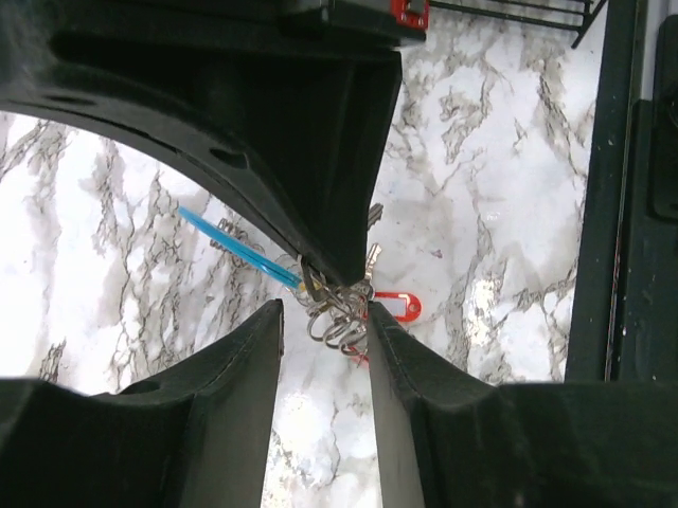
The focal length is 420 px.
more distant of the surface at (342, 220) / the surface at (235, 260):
The surface at (235, 260)
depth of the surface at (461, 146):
35.3 cm
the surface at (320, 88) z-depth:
11.5 cm
